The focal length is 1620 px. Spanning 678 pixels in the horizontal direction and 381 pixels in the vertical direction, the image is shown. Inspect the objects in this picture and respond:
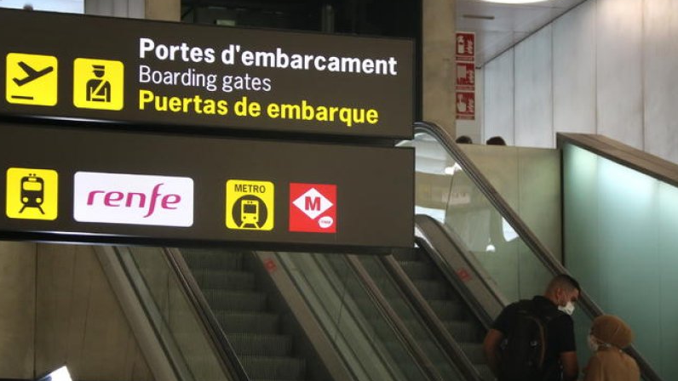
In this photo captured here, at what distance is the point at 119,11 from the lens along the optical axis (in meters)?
18.2

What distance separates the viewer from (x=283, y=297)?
12.0 meters

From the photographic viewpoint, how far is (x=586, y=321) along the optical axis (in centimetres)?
1097

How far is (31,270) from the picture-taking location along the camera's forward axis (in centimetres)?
1480

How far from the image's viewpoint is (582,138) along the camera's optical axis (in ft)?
48.8

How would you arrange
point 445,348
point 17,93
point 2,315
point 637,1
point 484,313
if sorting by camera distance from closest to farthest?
1. point 17,93
2. point 445,348
3. point 484,313
4. point 2,315
5. point 637,1

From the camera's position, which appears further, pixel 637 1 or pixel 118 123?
pixel 637 1

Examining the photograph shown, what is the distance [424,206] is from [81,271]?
2.97 meters

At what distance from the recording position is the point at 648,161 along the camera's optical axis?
13.1 m

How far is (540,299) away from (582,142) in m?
4.91

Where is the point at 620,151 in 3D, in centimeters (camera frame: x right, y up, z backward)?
(239, 33, -1381)

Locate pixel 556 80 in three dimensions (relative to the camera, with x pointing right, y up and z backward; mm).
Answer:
(2851, 1445, -21324)

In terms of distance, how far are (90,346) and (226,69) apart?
6229mm

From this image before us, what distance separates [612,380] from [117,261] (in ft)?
13.5

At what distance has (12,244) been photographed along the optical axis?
48.0 feet

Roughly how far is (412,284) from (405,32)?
7903 millimetres

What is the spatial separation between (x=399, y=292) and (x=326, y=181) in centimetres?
454

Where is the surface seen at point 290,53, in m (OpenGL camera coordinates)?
(-0.20, 0.56, -6.61)

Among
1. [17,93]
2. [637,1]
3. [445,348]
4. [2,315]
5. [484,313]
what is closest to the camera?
[17,93]

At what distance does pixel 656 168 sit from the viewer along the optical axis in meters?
12.5

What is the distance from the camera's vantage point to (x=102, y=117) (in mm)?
6253

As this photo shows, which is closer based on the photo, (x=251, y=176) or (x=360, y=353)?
(x=251, y=176)

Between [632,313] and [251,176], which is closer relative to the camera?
[251,176]
